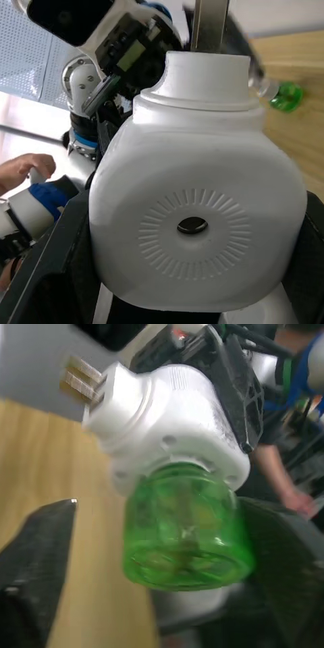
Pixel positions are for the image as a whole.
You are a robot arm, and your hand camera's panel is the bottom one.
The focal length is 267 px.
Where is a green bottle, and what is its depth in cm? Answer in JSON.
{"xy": [187, 530], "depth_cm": 8.1}
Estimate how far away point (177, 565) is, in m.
0.088
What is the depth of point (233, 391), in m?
0.110
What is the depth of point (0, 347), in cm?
60.2
